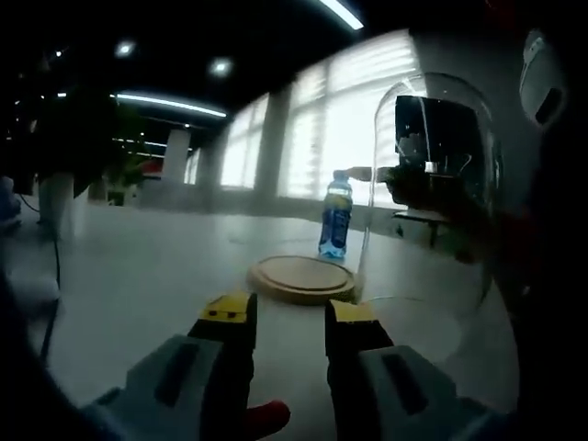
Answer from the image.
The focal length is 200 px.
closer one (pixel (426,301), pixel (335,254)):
Pixel (426,301).
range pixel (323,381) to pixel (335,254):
37.4 centimeters.
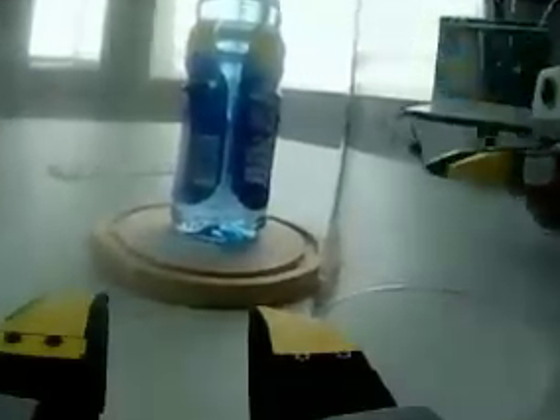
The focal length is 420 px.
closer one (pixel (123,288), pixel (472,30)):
Pixel (123,288).
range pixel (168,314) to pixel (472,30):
108.4 centimeters.
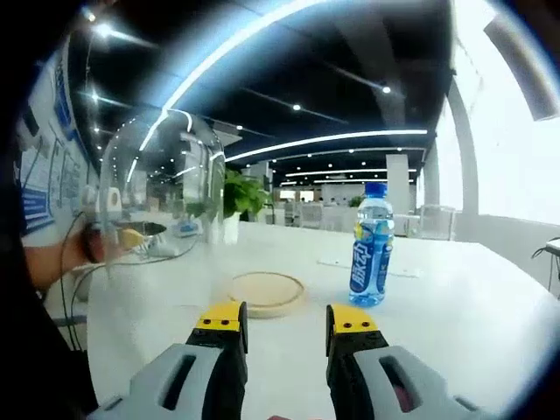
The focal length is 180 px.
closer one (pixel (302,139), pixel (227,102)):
Pixel (227,102).
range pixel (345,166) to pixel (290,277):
504.7 centimeters.
